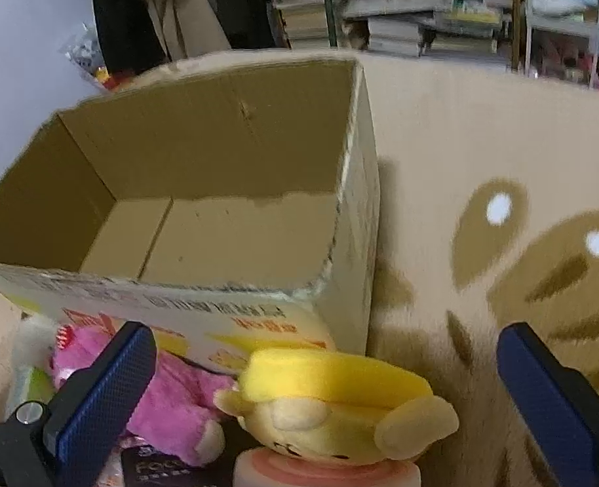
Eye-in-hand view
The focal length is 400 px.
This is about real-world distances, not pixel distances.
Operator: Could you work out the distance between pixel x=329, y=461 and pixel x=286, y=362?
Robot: Approx. 45 mm
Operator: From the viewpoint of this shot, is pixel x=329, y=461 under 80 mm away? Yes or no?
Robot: No
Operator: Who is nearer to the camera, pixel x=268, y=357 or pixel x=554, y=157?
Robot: Pixel x=268, y=357
